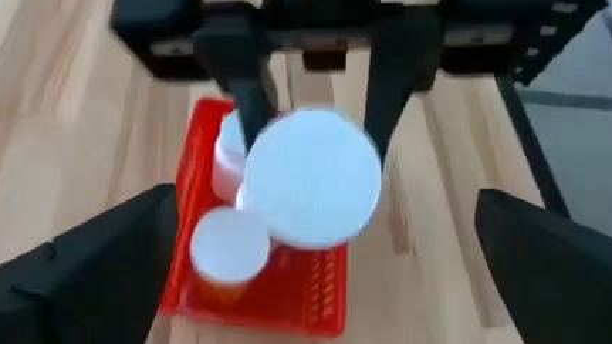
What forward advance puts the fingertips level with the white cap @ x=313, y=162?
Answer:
1.6 in more.
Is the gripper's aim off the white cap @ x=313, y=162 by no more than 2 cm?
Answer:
Yep
